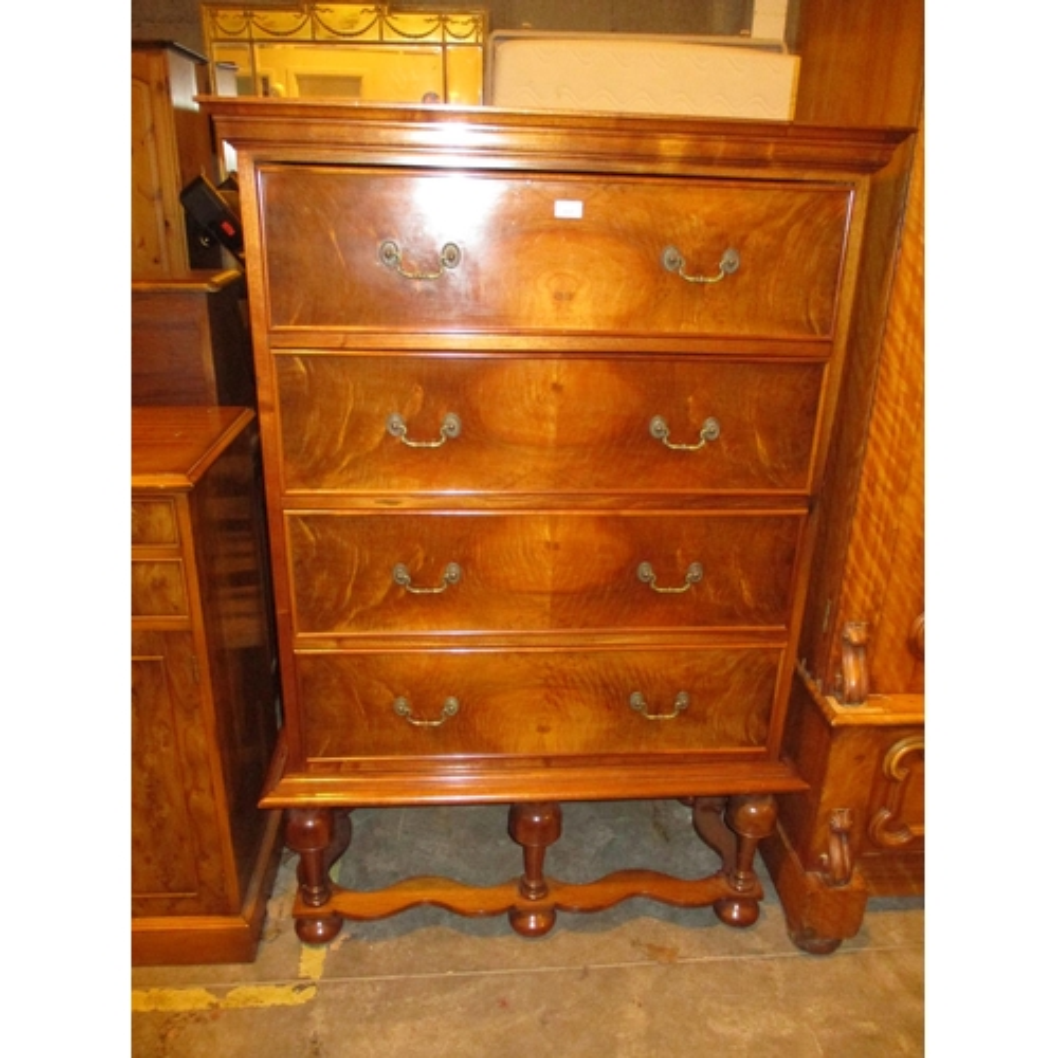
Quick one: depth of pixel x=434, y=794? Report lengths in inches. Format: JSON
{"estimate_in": 67.2}

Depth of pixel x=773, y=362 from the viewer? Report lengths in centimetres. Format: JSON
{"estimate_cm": 154.6}

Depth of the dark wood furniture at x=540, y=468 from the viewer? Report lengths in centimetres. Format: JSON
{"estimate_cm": 157.2}

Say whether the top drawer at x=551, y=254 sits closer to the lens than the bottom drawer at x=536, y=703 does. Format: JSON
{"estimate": true}

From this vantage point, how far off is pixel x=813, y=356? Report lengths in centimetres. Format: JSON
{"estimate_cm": 154.0}

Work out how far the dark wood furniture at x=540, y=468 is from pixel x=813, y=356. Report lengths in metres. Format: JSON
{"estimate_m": 0.453}

